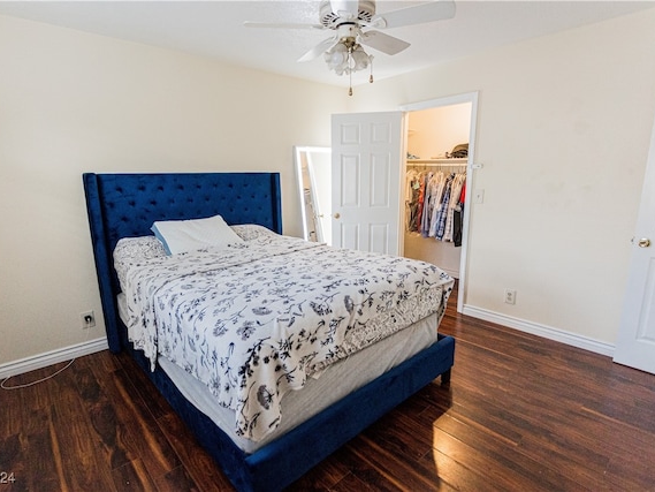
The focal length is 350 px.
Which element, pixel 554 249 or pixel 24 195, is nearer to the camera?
pixel 24 195

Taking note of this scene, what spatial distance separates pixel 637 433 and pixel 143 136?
3.76 meters

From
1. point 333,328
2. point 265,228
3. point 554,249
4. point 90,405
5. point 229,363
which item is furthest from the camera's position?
point 265,228

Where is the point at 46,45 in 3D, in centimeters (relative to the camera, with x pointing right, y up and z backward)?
(-188, 134, -229)

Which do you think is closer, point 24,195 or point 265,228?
point 24,195

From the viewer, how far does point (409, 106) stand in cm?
361

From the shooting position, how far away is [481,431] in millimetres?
1890

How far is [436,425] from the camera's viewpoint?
193cm

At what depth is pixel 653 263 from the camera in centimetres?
236

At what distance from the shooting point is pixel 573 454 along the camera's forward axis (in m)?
1.74

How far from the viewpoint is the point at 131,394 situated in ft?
7.18

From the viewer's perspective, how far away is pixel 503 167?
3050 millimetres

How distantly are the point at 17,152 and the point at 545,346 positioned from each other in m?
4.08

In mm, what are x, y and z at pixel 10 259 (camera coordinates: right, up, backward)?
(-2143, -93, -2309)

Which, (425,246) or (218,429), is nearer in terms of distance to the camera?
(218,429)

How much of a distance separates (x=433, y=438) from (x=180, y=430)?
53.3 inches

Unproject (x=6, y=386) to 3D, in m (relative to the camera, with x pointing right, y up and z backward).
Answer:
(-2.13, -0.93, -2.27)

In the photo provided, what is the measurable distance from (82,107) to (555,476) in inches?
141

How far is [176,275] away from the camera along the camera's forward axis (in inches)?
78.4

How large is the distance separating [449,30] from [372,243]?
2.08 metres

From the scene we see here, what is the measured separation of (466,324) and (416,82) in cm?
241

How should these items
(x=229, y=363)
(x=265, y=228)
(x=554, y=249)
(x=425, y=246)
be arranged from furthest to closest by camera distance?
(x=425, y=246), (x=265, y=228), (x=554, y=249), (x=229, y=363)

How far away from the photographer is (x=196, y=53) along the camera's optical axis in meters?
2.94
